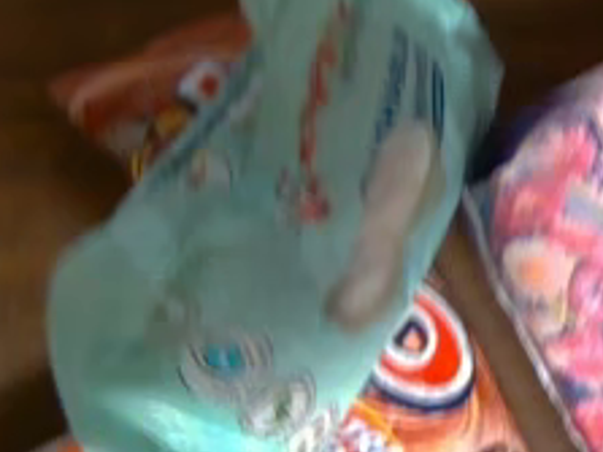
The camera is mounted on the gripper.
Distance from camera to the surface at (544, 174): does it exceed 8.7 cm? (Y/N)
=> Y.
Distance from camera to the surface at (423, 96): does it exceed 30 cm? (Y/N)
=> N.
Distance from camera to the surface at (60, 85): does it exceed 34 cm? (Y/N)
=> N.
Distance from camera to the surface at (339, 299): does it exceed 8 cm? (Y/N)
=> Y.
